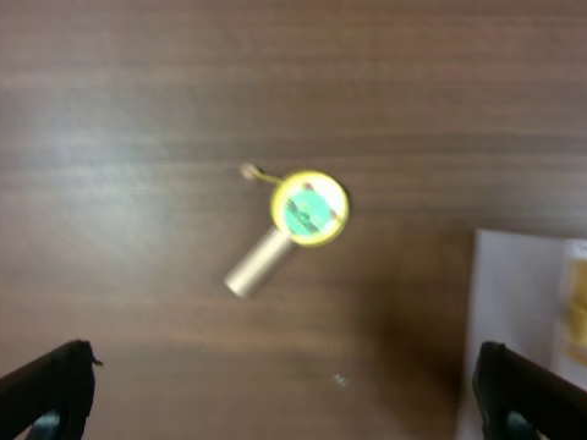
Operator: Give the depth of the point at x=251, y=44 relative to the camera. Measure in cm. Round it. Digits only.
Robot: 28
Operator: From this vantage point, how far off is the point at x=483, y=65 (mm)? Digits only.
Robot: 285
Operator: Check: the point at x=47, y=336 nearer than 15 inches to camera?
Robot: yes
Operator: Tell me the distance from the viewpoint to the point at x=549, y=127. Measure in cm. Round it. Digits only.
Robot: 29
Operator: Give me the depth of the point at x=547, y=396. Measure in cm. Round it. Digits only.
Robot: 7
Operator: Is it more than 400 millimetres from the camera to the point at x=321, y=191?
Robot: no
